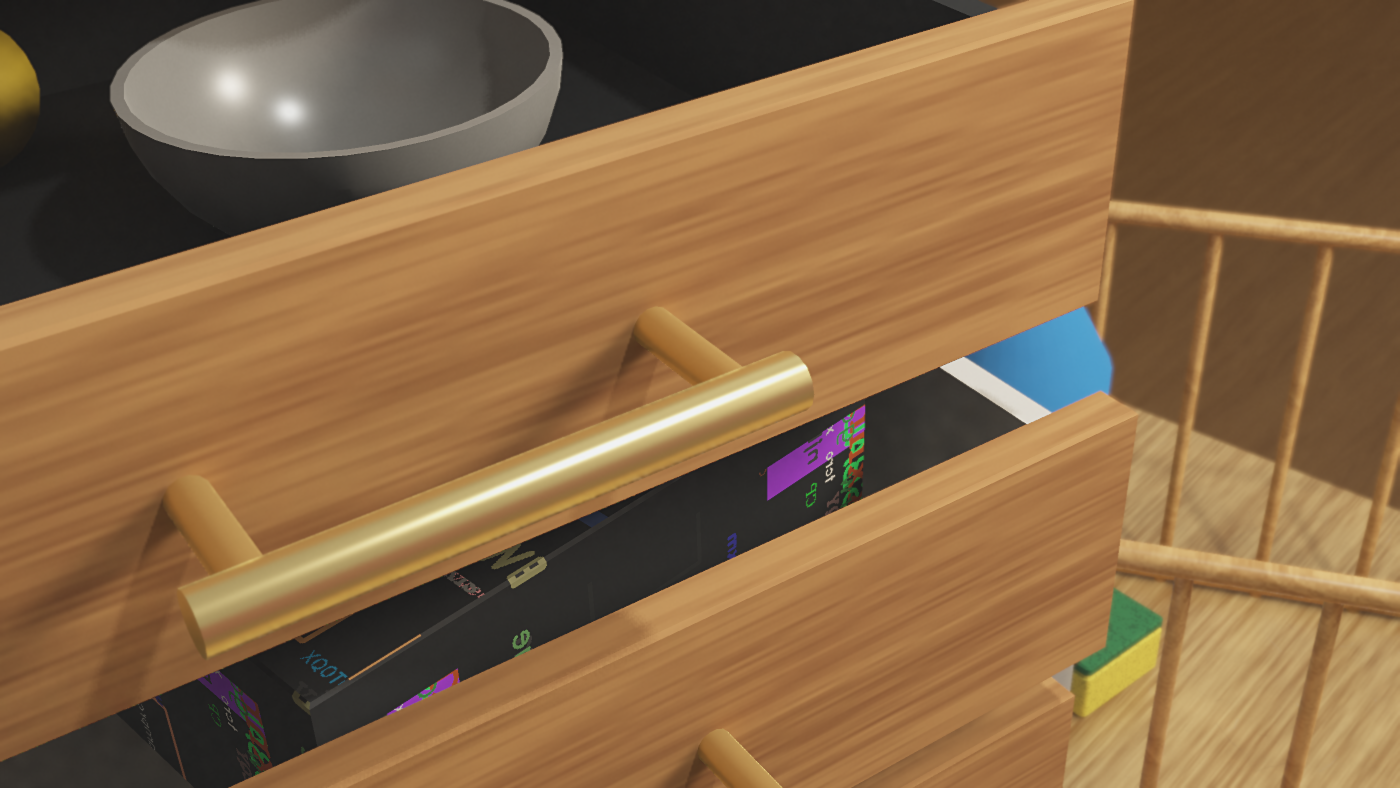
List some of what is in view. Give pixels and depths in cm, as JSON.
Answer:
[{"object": "bowl", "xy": [333, 101], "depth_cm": 44.2}]

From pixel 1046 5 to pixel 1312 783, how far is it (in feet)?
1.81

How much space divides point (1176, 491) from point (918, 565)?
1.781 feet

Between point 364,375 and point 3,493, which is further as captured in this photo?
point 364,375

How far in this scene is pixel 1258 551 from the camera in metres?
0.86

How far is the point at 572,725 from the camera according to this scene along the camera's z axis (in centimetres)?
31.4

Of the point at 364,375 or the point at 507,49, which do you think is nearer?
the point at 364,375

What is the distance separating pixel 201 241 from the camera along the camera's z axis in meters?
0.41

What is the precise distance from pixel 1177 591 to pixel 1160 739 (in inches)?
2.77

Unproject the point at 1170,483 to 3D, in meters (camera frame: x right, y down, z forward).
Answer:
(0.244, 0.046, 0.858)

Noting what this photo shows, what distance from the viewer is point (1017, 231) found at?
1.142 feet

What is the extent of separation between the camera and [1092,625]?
0.41 metres

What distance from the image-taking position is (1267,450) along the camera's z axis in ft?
8.52

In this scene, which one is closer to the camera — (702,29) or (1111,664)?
(702,29)

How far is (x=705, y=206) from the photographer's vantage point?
296 millimetres

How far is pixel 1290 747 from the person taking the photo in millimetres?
598

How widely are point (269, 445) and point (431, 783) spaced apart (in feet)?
0.24

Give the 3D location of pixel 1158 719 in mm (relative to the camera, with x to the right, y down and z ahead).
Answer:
(168, 119, 606)
